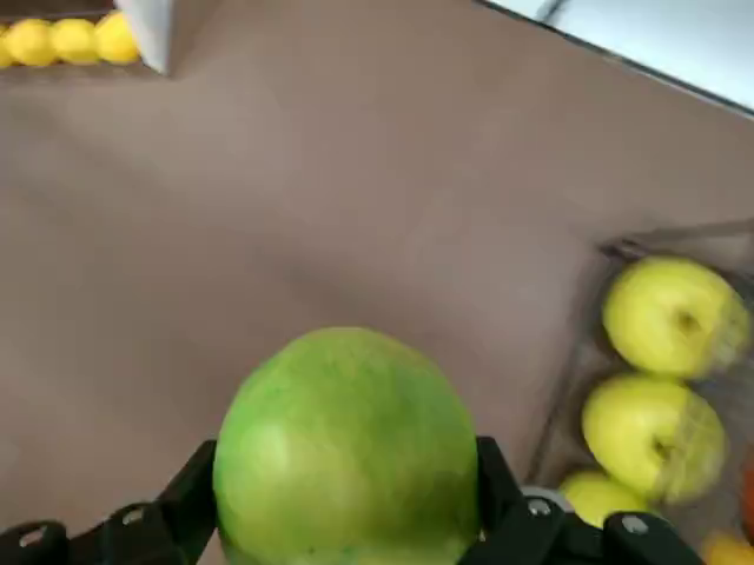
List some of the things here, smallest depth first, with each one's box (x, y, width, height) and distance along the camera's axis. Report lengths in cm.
1. yellow-green apple: [603, 257, 146, 121], 40.3 cm
2. yellow-green apple: [582, 374, 144, 127], 40.5 cm
3. yellow-green apple: [560, 471, 89, 58], 42.6 cm
4. yellow round fruit: [94, 11, 45, 54], 63.4 cm
5. yellow round fruit: [51, 19, 48, 46], 65.0 cm
6. yellow round fruit: [5, 19, 52, 48], 65.9 cm

